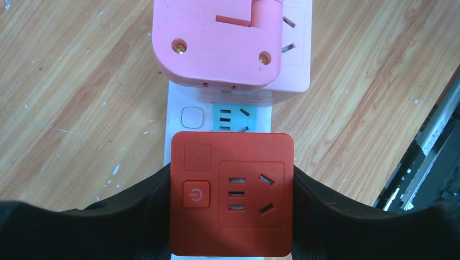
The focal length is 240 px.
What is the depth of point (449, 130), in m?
0.239
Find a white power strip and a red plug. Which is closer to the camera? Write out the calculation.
White power strip: at (184, 105), depth ≈ 16.9 cm
Red plug: at (232, 167), depth ≈ 10.8 cm
Depths: 10.8 < 16.9
Answer: red plug
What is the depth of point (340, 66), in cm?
22.1
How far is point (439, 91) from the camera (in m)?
0.237
